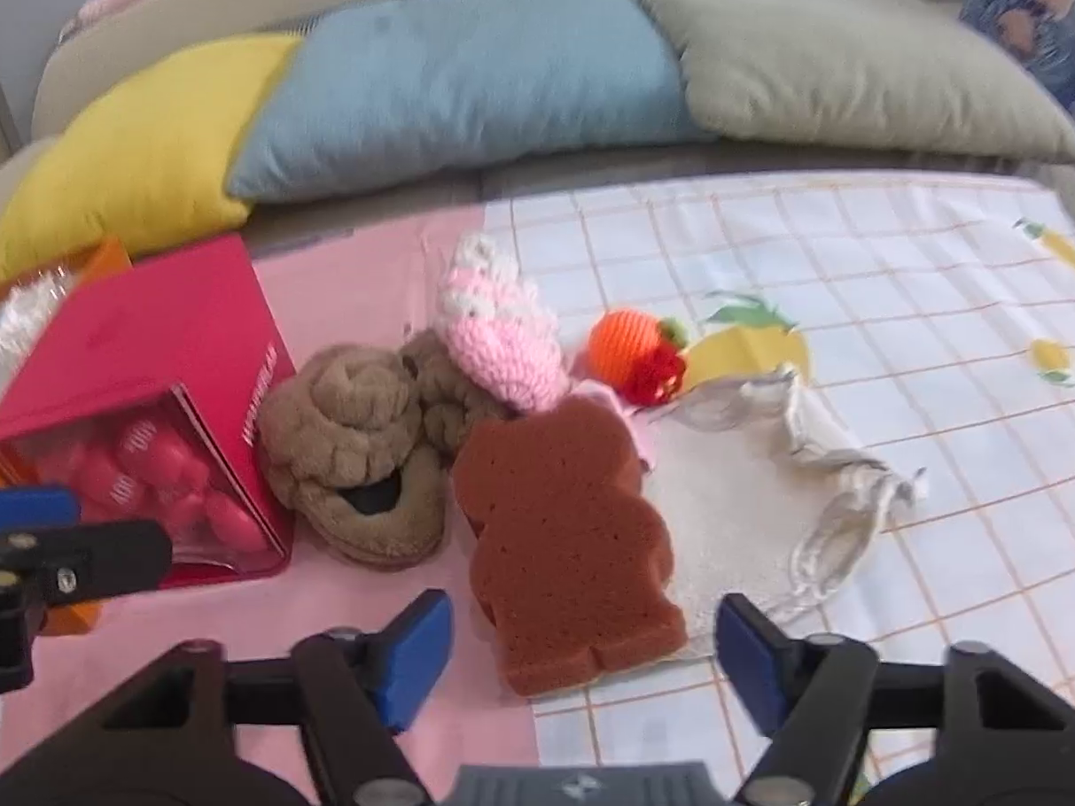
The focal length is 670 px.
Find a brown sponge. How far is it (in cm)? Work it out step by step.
Position in the image: (573, 540)
Endpoints: (470, 575), (659, 512)
Span in pixels = sqrt((659 - 470)**2 + (575 - 512)**2) = 199 px
True span ~ 7.3 cm
Depth = focal length * true span / span in pixels = 670 * 7.3 / 199 = 24.6 cm
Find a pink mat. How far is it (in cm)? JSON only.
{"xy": [348, 276], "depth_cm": 45.3}
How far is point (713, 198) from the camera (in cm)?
46.0
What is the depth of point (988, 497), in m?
0.281
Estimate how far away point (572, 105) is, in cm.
50.8
